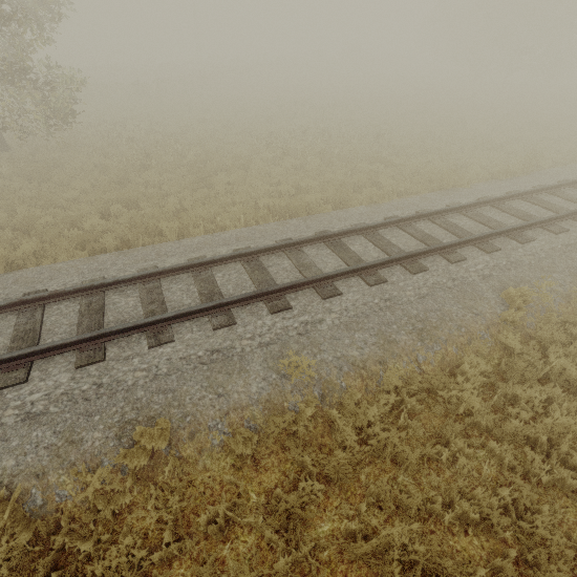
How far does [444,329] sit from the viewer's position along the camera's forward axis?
6.17m

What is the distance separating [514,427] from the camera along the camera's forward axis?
465 cm

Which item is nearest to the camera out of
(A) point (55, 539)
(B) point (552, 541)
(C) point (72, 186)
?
(B) point (552, 541)

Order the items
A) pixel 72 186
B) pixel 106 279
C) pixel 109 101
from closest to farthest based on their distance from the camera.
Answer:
1. pixel 106 279
2. pixel 72 186
3. pixel 109 101

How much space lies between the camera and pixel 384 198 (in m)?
11.1

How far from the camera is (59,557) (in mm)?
3743

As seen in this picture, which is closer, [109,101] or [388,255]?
[388,255]

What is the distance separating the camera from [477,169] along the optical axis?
1368 cm

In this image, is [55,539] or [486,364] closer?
[55,539]

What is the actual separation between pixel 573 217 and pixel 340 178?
7.27 meters

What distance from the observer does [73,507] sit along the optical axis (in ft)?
13.2

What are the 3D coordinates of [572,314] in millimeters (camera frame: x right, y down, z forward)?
(5800, 530, 6925)

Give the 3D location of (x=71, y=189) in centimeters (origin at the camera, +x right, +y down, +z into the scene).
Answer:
(-798, -365, 1238)

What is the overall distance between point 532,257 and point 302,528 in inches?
304

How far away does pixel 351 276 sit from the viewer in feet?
23.1

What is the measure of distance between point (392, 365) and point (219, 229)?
662 centimetres

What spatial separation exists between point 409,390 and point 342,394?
1.11 m

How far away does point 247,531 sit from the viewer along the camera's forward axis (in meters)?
4.02

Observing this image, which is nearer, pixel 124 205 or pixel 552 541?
pixel 552 541

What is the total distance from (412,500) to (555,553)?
5.62ft

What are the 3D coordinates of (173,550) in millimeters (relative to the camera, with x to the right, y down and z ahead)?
(-1317, 3000, 3747)

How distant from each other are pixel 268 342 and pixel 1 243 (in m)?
8.30

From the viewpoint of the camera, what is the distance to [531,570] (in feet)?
12.3
